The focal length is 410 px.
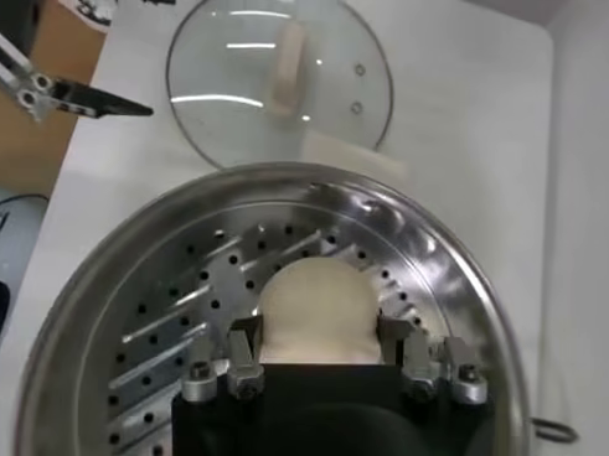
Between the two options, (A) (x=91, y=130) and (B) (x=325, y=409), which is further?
(A) (x=91, y=130)

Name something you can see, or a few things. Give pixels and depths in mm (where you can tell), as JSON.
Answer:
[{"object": "round glass lid", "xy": [222, 73]}, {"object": "steel steamer", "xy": [149, 262], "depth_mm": 295}, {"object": "cream-white steamed baozi", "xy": [318, 304], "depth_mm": 222}]

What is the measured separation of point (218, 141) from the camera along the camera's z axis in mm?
478

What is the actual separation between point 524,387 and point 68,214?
0.45 meters

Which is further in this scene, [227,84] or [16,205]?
[16,205]

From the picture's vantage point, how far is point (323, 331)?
216mm

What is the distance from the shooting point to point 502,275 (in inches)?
19.95

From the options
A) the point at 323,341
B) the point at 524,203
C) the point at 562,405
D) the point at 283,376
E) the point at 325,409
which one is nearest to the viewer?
the point at 325,409

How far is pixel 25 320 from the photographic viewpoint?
16.14 inches

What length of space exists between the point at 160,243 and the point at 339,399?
19.8 centimetres

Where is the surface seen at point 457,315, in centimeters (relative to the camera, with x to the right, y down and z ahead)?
(10.0, 5.8, 26.8)

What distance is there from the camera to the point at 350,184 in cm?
27.7

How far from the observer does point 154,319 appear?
295mm

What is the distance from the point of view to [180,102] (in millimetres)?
479

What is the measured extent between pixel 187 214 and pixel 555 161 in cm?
50.8

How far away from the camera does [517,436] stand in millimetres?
253

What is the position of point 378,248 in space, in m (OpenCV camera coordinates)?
(0.059, 0.016, 0.323)

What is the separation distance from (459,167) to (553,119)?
0.567 feet
